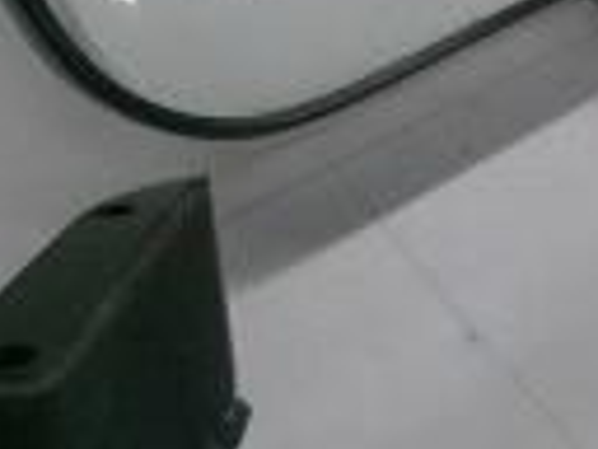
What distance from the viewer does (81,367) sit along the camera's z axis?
0.08m

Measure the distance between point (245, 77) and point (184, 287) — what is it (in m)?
0.06

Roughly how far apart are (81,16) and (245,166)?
0.05 meters

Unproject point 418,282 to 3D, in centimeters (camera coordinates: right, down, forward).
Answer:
(2.1, 1.0, 17.7)

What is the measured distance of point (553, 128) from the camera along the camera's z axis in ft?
0.65

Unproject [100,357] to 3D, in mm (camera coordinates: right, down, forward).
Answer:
(-15, 10, 83)

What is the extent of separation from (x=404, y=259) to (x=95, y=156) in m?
0.06

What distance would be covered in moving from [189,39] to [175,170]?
0.04 meters

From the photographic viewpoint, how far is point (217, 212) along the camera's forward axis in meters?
0.19

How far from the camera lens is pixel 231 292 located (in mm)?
176

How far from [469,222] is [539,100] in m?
0.03

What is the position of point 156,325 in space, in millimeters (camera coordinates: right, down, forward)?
(-12, 9, 95)

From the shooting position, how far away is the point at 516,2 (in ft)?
0.58

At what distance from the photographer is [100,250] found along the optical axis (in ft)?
0.31

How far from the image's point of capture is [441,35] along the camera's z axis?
0.17 metres

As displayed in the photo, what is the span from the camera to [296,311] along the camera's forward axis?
17.4 cm

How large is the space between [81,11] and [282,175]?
5.3cm

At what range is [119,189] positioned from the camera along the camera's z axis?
0.19 meters
